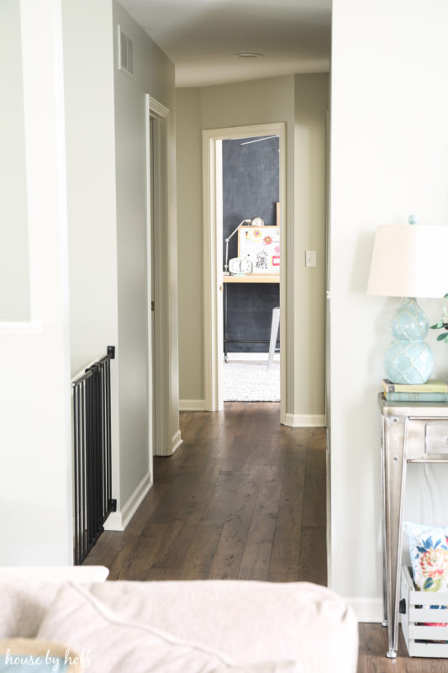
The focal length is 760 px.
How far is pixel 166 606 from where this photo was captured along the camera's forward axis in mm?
1122

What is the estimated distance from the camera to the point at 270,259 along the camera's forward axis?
28.9ft

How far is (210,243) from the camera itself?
6.17 m

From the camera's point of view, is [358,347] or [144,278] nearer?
[358,347]

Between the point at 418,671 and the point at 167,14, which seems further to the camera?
the point at 167,14

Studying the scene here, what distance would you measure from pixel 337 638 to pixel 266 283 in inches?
310

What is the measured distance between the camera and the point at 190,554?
133 inches

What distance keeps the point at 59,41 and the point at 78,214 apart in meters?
1.13

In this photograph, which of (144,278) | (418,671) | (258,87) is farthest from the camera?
(258,87)

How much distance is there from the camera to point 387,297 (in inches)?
107

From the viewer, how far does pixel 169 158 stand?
4.89 metres

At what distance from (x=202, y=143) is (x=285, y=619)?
17.8ft

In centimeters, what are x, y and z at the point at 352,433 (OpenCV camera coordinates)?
(48, 36, 279)

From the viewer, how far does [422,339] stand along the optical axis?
2.59 metres

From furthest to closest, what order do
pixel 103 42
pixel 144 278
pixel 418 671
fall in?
pixel 144 278
pixel 103 42
pixel 418 671

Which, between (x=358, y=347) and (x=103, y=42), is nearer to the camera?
(x=358, y=347)

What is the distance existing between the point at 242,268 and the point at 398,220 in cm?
603

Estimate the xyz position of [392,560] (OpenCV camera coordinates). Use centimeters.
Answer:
(56, 74, 251)

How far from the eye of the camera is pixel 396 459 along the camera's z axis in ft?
8.06

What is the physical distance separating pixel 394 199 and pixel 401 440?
855 millimetres

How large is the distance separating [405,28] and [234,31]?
193 centimetres

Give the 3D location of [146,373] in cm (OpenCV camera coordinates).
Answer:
(-44, 21, 432)

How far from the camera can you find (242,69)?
5.40m
